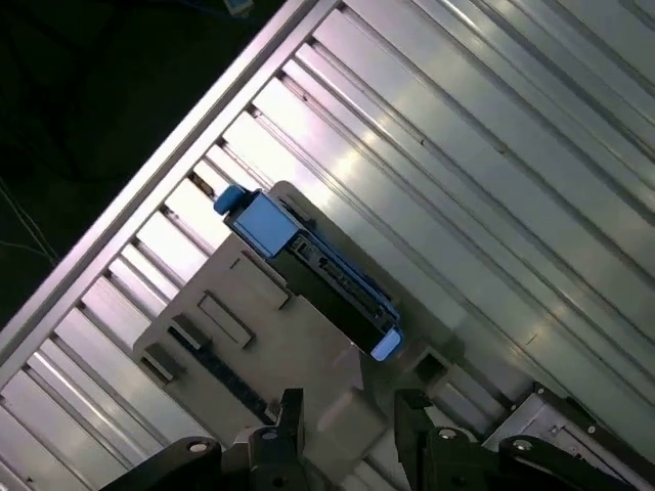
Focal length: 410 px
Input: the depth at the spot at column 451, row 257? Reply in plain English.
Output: Depth: 35.3 cm.
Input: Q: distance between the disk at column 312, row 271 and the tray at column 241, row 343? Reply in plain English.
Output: Estimated: 17.0 cm.
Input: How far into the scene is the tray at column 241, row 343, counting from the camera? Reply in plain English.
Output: It's 34.5 cm away.
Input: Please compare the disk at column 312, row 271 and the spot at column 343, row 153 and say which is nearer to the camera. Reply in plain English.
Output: The nearer one is the disk at column 312, row 271.
